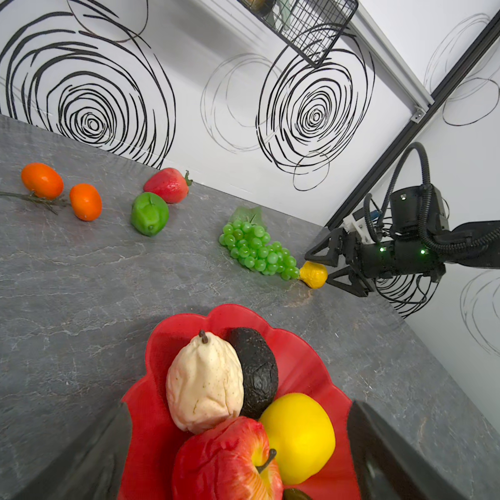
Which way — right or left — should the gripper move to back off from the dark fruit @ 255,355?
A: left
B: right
A
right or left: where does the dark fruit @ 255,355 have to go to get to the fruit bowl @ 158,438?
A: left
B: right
A
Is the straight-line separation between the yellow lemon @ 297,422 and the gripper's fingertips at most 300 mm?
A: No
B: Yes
B
